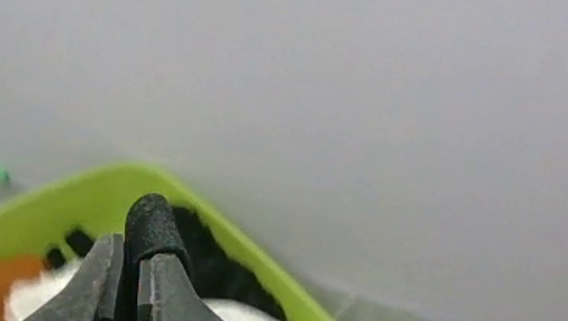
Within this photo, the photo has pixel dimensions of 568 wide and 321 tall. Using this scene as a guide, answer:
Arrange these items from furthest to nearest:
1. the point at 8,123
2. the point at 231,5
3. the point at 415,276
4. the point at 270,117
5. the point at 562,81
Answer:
the point at 8,123
the point at 415,276
the point at 270,117
the point at 231,5
the point at 562,81

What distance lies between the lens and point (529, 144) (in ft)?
1.87

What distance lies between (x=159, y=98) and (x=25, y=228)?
0.618 feet

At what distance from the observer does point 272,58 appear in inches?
23.20

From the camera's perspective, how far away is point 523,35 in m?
0.52

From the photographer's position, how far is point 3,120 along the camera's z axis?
2.412 ft

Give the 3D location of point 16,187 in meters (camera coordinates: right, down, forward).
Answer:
(-0.320, 0.033, 0.771)

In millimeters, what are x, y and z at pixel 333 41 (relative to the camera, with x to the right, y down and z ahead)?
(37, -96, 564)

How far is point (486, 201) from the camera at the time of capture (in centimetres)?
61.0

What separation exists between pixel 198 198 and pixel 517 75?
0.30 m

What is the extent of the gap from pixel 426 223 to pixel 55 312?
57.1cm

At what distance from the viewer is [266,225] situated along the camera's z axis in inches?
27.66

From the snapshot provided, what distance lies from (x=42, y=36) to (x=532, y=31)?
435 millimetres

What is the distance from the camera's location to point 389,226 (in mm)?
657

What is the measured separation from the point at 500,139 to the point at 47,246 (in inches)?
17.14

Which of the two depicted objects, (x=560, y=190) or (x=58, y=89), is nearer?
(x=560, y=190)

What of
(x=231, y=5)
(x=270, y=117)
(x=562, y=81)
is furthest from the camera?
(x=270, y=117)

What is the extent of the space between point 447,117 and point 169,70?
0.25 metres

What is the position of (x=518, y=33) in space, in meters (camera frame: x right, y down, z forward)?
(0.164, -0.091, 0.520)

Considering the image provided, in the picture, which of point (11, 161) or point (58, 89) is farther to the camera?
point (11, 161)

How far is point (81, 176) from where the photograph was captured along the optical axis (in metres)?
0.68

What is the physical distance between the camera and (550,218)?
1.977ft

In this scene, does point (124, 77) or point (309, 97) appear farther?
point (124, 77)
